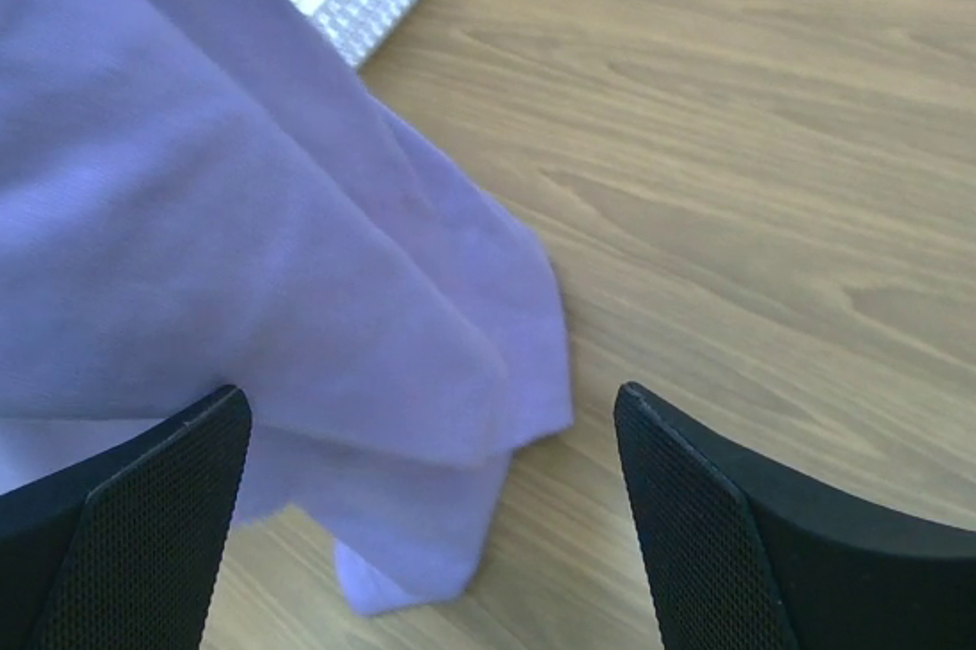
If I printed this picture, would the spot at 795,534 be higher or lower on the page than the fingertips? Lower.
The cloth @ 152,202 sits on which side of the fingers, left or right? Left.
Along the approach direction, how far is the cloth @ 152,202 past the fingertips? About 0.5 inches.
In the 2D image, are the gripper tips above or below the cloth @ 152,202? Below.
